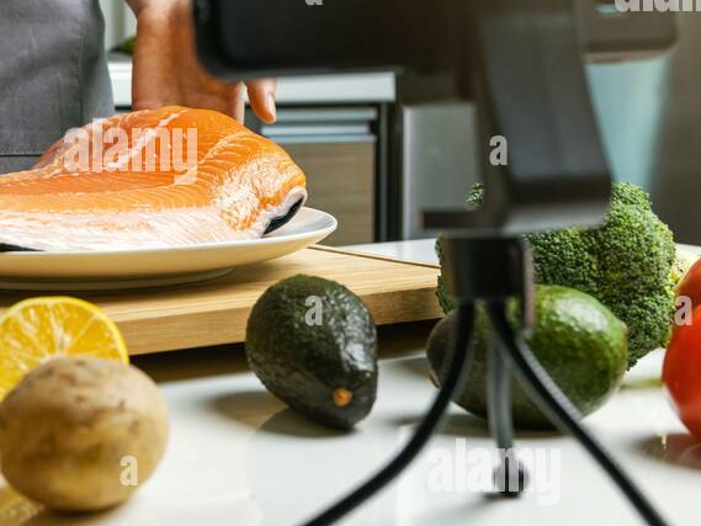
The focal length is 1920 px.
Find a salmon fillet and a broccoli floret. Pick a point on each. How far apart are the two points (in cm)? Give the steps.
Salmon fillet: at (75, 200), depth ~ 105.5 cm
Broccoli floret: at (606, 265), depth ~ 89.4 cm
Offset across the image ~ 25.5 cm
Depth offset = 105.5 - 89.4 = 16.1 cm
Straight-line distance = sqrt(offset across the image**2 + depth offset**2) = sqrt(25.5**2 + 16.1**2) = 30.2 cm
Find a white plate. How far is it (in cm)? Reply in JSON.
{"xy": [126, 260], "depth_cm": 98.9}
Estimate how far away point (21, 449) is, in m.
0.677
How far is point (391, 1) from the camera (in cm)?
66.3
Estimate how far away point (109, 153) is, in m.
1.195
